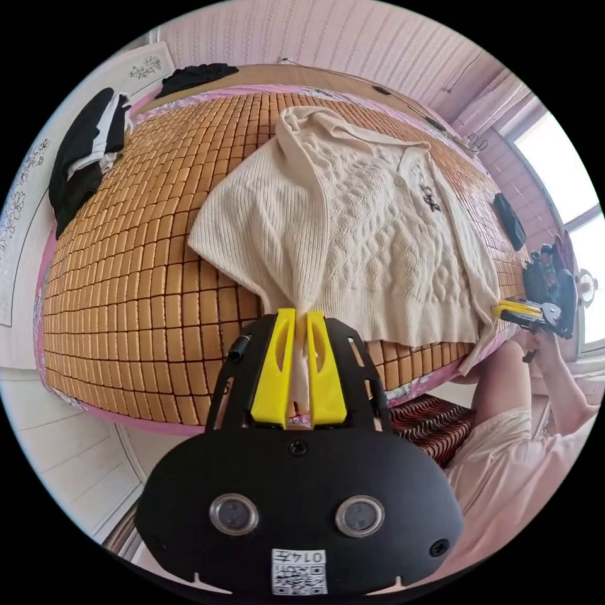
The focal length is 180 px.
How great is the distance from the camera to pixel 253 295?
0.730ft

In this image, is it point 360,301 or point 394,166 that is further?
point 394,166

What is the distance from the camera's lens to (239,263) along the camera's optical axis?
0.203m

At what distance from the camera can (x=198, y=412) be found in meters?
0.190

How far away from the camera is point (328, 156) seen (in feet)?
0.889

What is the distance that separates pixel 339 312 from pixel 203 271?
0.189 meters

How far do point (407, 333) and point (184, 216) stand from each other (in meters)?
0.388

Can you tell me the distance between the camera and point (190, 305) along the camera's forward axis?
0.207m

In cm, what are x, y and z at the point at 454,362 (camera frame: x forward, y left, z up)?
(27.2, -30.4, -10.8)

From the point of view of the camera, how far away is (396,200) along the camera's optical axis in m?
0.279

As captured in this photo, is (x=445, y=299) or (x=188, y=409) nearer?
(x=188, y=409)

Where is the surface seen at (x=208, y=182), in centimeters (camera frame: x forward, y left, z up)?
(23.9, 16.7, 22.3)

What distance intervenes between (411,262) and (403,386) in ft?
0.668

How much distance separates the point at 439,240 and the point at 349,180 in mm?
212

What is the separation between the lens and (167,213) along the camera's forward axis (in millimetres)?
217

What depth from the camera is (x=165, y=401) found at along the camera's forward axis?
0.183m

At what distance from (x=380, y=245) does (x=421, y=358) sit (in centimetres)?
19.6

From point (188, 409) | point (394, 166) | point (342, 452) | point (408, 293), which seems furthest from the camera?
point (394, 166)

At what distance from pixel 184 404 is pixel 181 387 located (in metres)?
0.025

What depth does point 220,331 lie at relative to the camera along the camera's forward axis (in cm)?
21.0

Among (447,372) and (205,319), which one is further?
(447,372)

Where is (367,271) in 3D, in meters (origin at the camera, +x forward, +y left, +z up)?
(0.239, -0.090, 0.053)

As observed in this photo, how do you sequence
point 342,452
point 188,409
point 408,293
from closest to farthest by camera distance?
point 342,452 → point 188,409 → point 408,293
